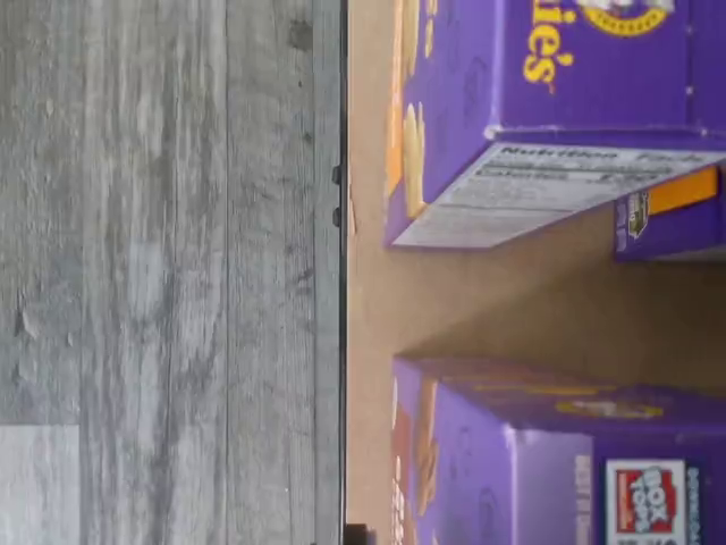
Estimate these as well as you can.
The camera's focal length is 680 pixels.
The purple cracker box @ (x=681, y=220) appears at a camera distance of 9.9 inches.
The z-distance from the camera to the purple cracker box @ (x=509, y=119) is 4.3 inches.
